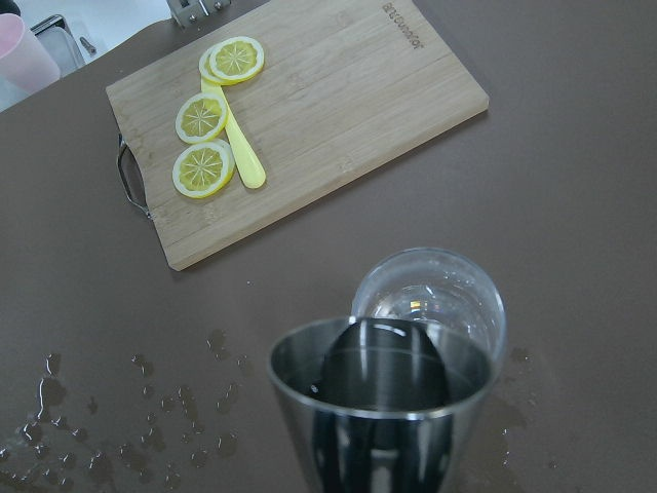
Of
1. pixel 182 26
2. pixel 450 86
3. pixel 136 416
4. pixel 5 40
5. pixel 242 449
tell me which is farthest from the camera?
pixel 5 40

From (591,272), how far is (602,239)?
0.030 metres

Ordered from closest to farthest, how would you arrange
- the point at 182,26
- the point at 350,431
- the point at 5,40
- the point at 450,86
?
the point at 350,431 → the point at 450,86 → the point at 182,26 → the point at 5,40

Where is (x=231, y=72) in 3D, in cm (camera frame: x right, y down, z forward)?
(-9.9, -17.9, 48.3)

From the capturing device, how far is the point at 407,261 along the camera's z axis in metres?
0.216

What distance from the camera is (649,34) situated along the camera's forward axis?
17.28 inches

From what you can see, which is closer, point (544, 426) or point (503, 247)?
point (544, 426)

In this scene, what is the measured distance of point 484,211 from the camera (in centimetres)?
41.2

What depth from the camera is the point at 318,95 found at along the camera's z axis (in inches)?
18.35

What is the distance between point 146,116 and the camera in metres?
0.498

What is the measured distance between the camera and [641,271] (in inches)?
14.61

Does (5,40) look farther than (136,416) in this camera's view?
Yes

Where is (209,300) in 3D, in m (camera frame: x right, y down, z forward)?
(-0.108, 0.046, 0.433)

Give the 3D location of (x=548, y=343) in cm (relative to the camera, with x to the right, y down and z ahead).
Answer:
(16.9, 7.2, 36.7)

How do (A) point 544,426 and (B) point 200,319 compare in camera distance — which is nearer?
(A) point 544,426

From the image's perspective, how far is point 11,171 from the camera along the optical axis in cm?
53.2

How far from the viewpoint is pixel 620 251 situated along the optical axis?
37.9cm

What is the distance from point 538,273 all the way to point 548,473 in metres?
0.148

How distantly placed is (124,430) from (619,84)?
1.743ft

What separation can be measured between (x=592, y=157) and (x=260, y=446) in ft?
1.209

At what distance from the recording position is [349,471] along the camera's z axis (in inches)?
8.64

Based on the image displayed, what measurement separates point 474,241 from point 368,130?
141 mm

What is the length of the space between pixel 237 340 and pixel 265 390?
0.050 metres
